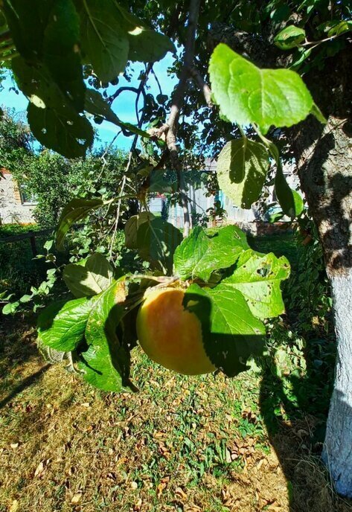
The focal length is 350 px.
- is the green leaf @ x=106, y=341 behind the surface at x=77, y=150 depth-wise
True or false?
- false
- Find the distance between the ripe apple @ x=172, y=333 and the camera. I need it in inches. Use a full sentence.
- The camera is separated from the ripe apple @ x=172, y=333 by 10.2 in.
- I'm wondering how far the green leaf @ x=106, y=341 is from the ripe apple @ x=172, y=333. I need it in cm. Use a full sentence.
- From the ripe apple @ x=172, y=333 to the green leaf @ x=106, y=341 it is 4.9 cm.
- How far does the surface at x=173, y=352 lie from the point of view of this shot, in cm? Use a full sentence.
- The surface at x=173, y=352 has a depth from the camera of 26.3 cm.
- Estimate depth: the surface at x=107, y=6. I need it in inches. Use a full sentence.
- The surface at x=107, y=6 lies at roughly 9.0 in from the camera.
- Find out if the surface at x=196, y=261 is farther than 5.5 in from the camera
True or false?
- true
